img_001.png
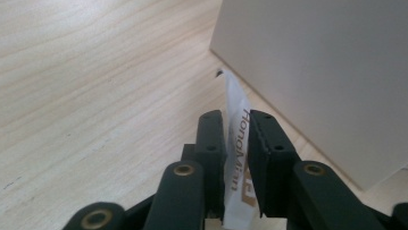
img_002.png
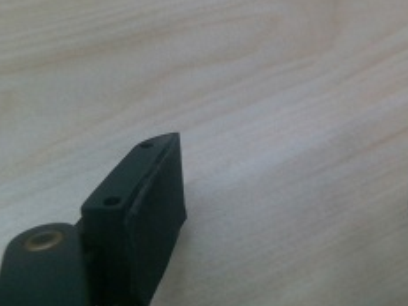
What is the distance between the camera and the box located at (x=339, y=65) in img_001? 105 millimetres
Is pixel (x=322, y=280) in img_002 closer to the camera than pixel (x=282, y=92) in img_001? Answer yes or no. Yes
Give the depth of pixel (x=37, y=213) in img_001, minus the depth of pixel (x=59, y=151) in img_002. -28 millimetres
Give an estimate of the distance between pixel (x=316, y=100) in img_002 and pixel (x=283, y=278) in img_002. 65 millimetres
